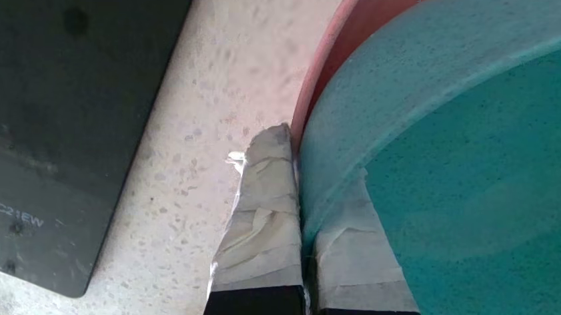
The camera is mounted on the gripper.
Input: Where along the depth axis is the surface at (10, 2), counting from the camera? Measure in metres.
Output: 0.138
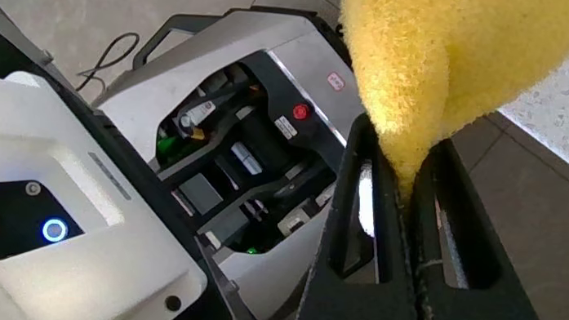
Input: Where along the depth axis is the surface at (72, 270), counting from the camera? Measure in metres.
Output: 0.253
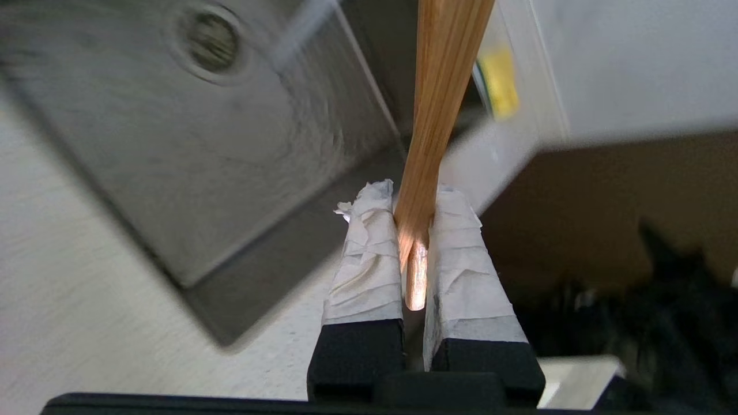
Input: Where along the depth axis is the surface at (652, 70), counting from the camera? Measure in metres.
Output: 0.569
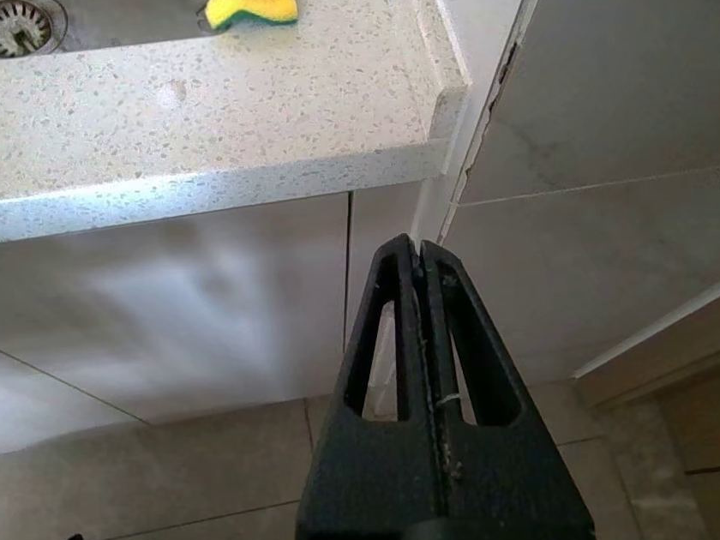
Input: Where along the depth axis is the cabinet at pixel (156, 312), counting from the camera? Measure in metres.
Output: 0.544
